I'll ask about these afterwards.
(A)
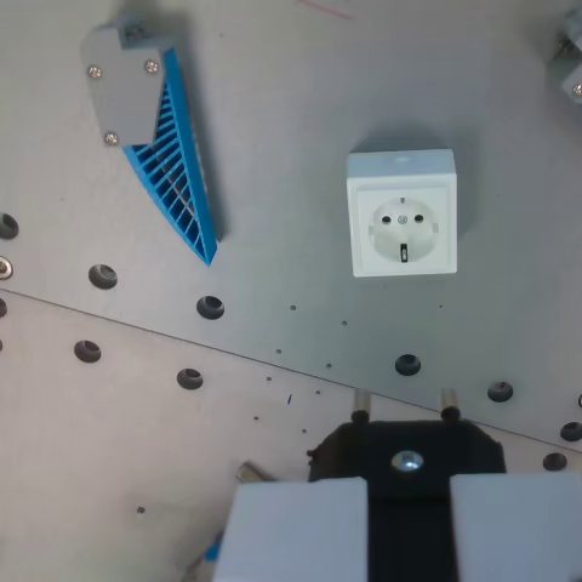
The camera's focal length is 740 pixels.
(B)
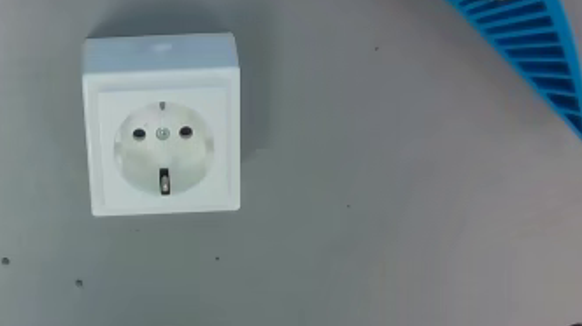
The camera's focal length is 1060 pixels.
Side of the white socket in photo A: right.
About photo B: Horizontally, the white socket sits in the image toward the left.
